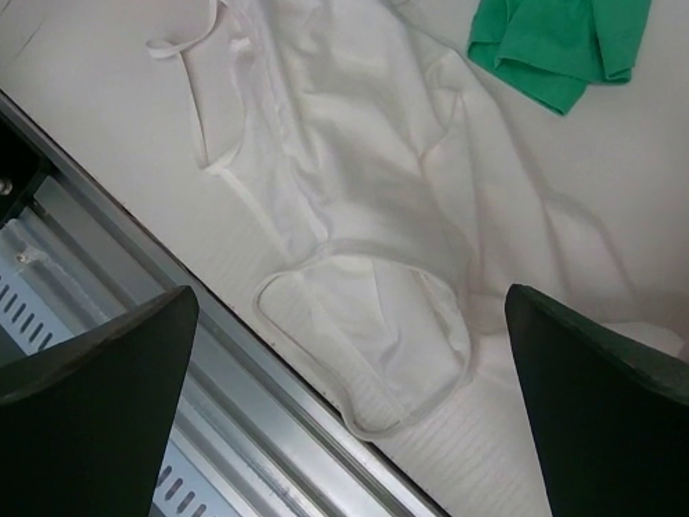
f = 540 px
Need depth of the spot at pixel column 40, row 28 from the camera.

around 17 inches

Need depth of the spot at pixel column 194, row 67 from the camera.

around 15 inches

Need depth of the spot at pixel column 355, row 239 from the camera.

around 12 inches

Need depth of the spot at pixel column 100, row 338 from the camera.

around 4 inches

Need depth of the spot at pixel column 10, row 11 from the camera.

around 17 inches

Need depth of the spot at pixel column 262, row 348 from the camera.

around 14 inches

